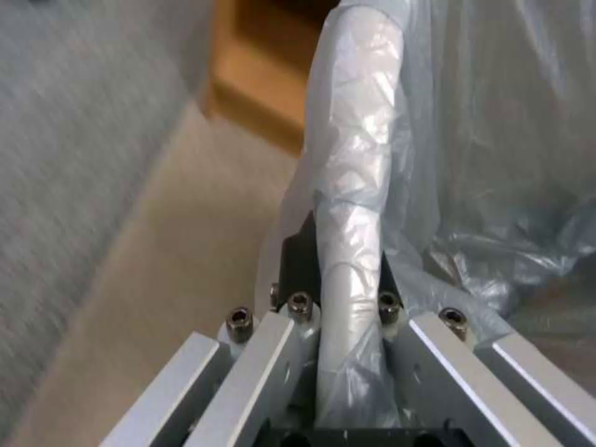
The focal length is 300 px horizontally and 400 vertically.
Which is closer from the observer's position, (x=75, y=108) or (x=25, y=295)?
(x=25, y=295)

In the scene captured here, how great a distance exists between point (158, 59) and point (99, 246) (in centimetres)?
25.2

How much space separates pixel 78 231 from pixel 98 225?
21 millimetres

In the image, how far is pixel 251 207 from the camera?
0.443m

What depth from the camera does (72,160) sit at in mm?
385

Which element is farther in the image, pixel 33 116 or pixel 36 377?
pixel 33 116

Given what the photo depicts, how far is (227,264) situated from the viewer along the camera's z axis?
0.398m

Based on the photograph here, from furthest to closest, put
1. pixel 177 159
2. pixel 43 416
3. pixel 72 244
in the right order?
pixel 177 159 → pixel 72 244 → pixel 43 416

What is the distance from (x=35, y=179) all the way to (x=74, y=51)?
0.168m

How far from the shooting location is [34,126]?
0.383 m

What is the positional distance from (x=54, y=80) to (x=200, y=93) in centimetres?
19.3

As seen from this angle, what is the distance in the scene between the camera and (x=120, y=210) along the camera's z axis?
38.3 cm

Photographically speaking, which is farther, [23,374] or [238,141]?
[238,141]

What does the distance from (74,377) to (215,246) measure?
0.181 meters

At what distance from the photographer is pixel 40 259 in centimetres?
33.6

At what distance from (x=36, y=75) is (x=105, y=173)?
0.145 meters

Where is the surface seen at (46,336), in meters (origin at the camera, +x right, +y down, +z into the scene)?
(-0.261, 0.087, 0.311)

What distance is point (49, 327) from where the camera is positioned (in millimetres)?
315

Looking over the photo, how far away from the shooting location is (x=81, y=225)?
1.188 ft

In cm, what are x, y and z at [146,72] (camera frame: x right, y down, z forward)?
(-23.6, -17.7, 46.9)

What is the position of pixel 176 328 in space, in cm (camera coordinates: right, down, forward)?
(-14.3, 9.1, 35.3)

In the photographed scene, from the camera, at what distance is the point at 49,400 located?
0.292 m

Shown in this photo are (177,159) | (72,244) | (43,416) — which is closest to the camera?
(43,416)
